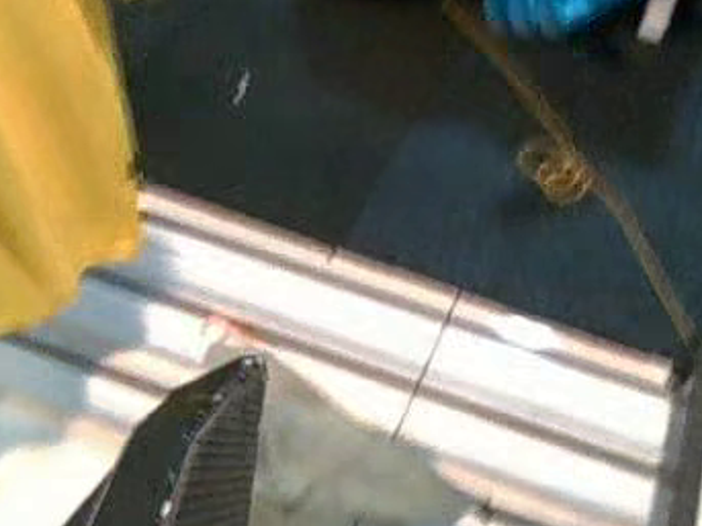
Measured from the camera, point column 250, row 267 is 120.9 cm away.
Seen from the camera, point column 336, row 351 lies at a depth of 111.2 cm.
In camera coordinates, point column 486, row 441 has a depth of 103.7 cm.
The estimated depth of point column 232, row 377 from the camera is 10.7 cm.
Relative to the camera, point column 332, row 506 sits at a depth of 85.7 cm.
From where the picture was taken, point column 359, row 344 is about 112.5 cm away.
